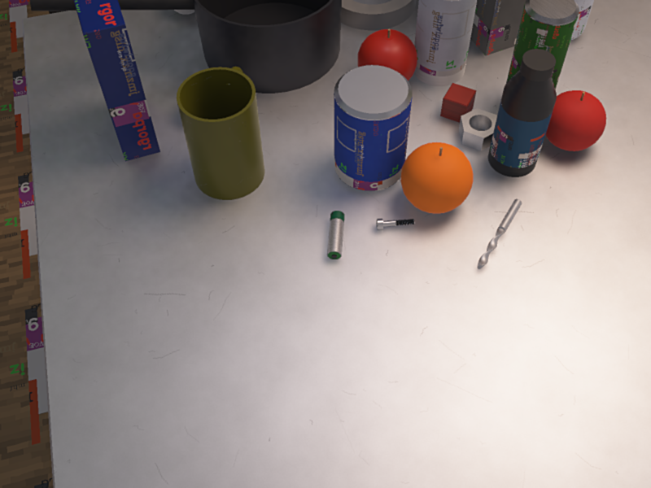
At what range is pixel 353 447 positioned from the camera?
0.624m

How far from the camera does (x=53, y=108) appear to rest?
2.831 feet

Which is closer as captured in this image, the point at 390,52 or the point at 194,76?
the point at 194,76

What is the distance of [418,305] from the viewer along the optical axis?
0.703m

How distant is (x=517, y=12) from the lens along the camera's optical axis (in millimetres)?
871

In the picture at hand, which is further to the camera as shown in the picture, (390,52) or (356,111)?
(390,52)

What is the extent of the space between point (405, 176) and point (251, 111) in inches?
6.29

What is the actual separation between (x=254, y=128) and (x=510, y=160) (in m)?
0.262

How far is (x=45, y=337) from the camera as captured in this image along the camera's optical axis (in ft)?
2.259

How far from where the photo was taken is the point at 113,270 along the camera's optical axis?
731mm

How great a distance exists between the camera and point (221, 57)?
2.791ft

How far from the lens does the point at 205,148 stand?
2.365 feet

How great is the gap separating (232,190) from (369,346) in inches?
8.53

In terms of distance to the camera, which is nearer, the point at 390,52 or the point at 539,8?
the point at 539,8

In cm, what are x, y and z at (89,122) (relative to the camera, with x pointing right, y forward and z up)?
(-26.3, 84.9, 13.6)

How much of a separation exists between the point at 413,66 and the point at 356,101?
0.167m

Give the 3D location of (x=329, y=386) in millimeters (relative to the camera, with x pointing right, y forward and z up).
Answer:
(3, 656, -123)
